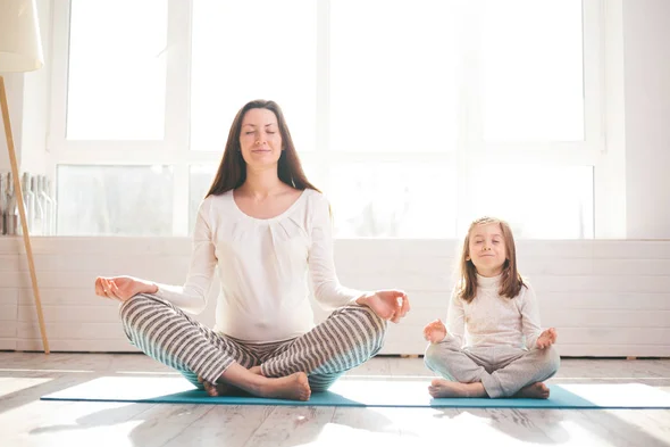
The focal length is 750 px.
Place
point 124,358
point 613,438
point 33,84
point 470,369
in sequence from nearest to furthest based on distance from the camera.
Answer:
1. point 613,438
2. point 470,369
3. point 124,358
4. point 33,84

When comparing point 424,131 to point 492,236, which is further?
point 424,131

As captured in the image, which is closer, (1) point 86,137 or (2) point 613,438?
(2) point 613,438

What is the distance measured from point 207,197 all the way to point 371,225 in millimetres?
1783

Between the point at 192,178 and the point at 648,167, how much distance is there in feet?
7.73

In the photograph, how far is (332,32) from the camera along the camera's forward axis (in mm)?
4054

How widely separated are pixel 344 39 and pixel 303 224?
81.0 inches

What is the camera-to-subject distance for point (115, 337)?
3.43 m

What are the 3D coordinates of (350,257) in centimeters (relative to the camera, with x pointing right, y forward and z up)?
(7, 343, -16)

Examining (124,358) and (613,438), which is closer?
(613,438)

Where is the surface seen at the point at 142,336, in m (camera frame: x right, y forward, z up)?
(-0.51, 1.96, -0.30)

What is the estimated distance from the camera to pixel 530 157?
3998 millimetres

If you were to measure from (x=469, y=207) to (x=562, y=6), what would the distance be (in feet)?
3.99

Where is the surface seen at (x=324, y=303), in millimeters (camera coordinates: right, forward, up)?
(-32, 2194, -234)

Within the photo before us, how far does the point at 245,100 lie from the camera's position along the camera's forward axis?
4078 millimetres

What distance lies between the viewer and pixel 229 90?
13.3 feet

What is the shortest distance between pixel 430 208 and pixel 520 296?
180 centimetres

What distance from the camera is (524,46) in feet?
13.3

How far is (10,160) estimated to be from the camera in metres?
3.46

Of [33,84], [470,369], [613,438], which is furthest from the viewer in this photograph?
[33,84]

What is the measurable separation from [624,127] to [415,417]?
2485 mm

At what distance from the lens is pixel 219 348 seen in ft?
6.72

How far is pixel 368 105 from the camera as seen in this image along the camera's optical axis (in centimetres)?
405
